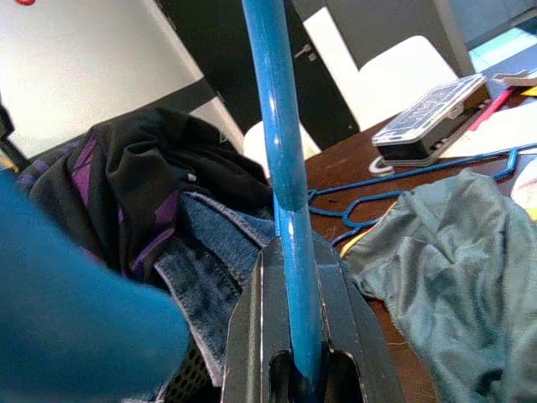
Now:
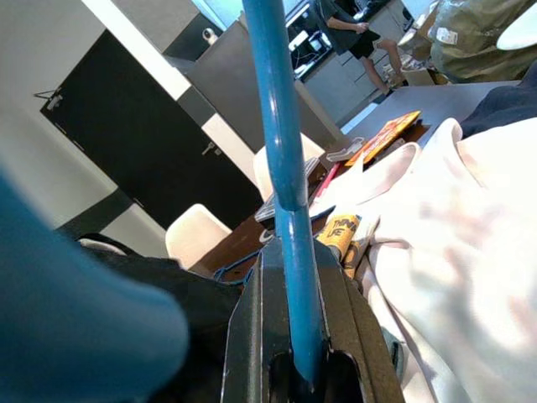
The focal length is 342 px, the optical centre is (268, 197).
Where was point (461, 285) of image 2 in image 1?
out of view
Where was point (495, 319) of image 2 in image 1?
out of view
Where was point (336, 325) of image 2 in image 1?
on the gripper
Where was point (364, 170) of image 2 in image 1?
out of view
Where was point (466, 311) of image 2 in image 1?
out of view
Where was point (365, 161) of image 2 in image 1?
out of view
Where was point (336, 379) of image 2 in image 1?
on the gripper
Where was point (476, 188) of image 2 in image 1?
out of view
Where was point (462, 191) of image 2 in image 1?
out of view
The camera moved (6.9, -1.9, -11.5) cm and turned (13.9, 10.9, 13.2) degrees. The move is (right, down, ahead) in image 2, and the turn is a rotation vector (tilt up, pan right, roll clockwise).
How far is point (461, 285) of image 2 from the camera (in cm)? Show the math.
Same point in image 1: out of view, so can't triangulate
Estimated depth ≈ 17.4 cm
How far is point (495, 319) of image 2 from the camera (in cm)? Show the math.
Same point in image 1: out of view, so can't triangulate
Estimated depth ≈ 15.5 cm
